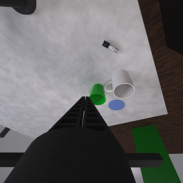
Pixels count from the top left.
lens-to-pixel <87, 23> distance: 0.30 m
spatial distance the cup at <97, 97> to the battery at <110, 46>: 0.25 m
estimated depth of the cup at <97, 97>: 0.47 m
